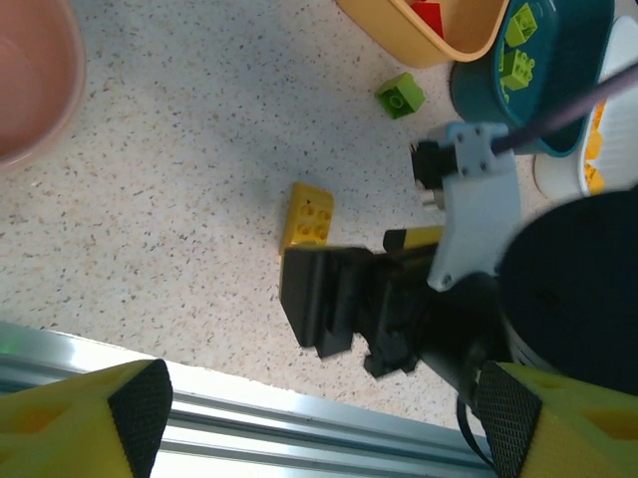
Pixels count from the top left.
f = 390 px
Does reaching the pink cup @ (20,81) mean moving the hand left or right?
Left.
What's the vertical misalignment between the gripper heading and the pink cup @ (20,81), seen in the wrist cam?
Up by 5.2 centimeters.
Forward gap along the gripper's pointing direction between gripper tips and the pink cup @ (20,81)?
17.6 centimeters.
